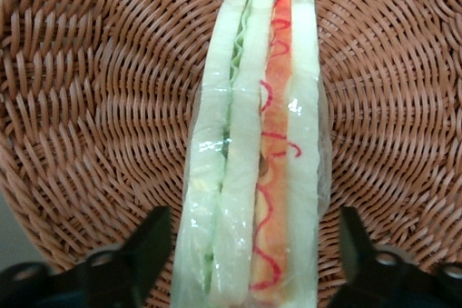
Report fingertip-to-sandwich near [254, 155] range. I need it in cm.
4.6 cm
